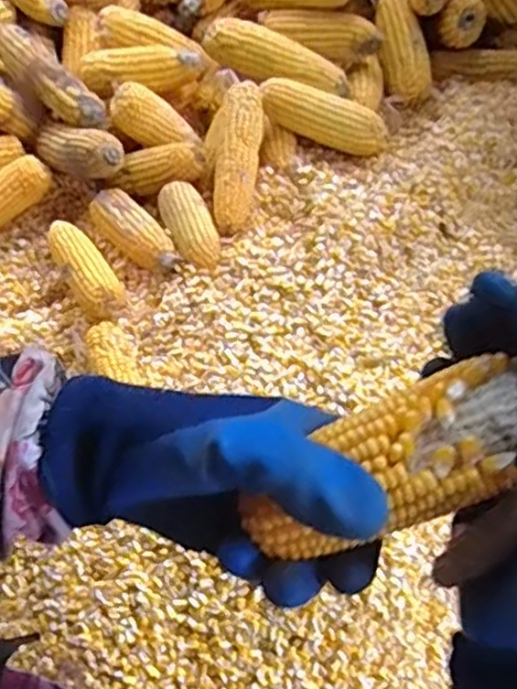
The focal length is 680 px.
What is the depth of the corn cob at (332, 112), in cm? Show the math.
Opposite edges: (261, 95), (389, 139)
Physical span ≈ 16.7 cm
Span in the image = √((389 - 261)² + (139 - 95)²) = 135 px
Distance = focal length × physical span / span in the image = 680 × 16.7 / 135 = 84.1 cm
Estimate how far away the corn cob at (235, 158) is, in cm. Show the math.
Opposite edges: (242, 82), (233, 235)
Physical span ≈ 18.6 cm
Span in the image = √((242 - 233)² + (235 - 82)²) = 153 px
Distance = focal length × physical span / span in the image = 680 × 18.6 / 153 = 82.7 cm
